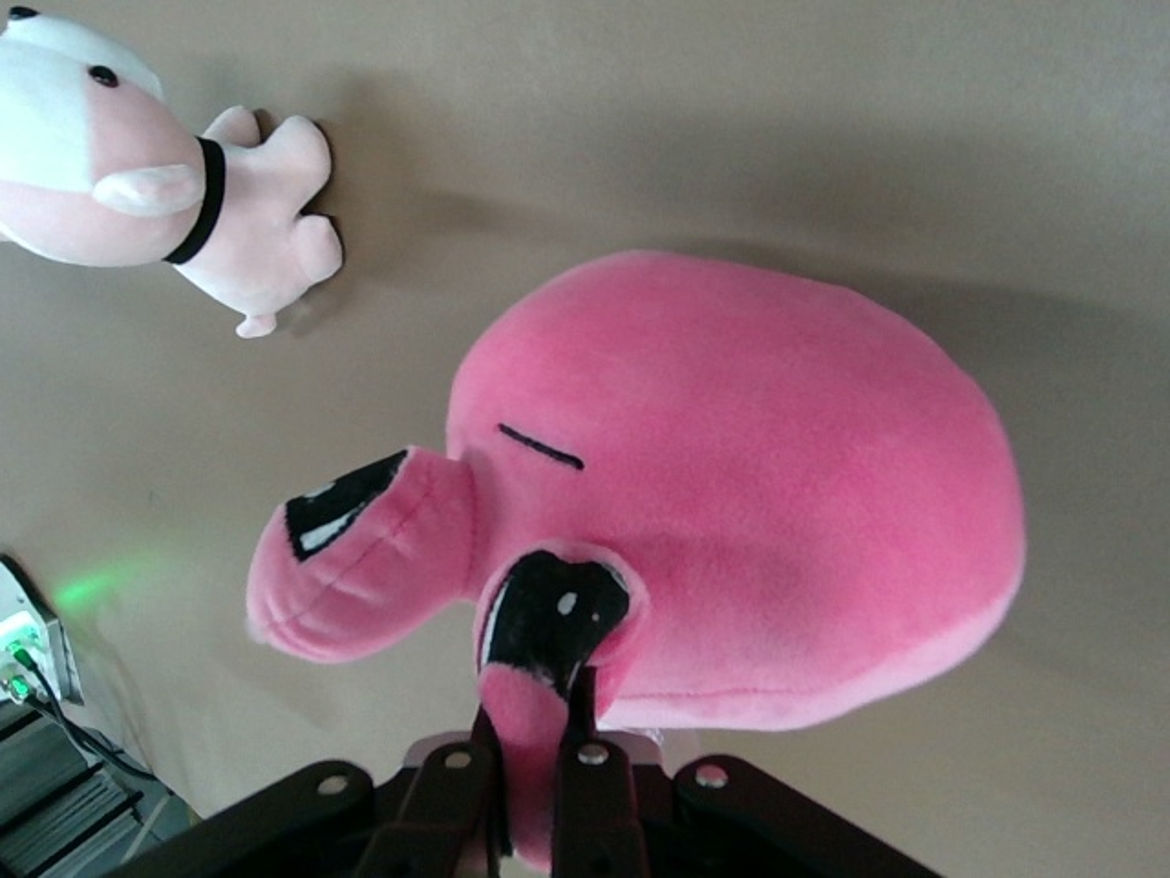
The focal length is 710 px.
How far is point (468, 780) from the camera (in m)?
0.11
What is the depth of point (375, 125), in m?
0.40
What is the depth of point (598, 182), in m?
0.35
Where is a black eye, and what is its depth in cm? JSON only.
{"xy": [99, 74], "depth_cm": 32.5}
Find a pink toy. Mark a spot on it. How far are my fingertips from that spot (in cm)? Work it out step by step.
Where the fingertips would meet: at (542, 699), depth: about 16.4 cm
Pink toy: at (717, 485), depth: about 16.8 cm
Ahead = object depth - fingertip depth = 16.8 - 16.4 = 0.4 cm
Right of the fingertips: about 4.1 cm
Down from the fingertips: about -4.9 cm
Total distance = sqrt(ahead^2 + right^2 + down^2) = sqrt(0.4^2 + 4.1^2 + (-4.9)^2) = 6.4 cm
